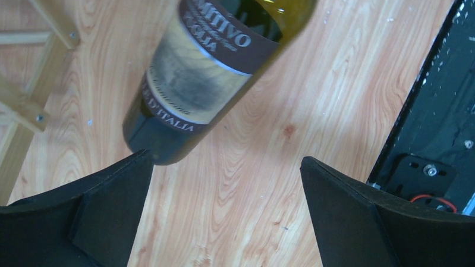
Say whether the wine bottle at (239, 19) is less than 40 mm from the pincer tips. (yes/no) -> no
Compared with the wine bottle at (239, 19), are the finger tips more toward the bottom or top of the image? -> bottom
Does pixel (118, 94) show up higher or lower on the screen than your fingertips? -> higher
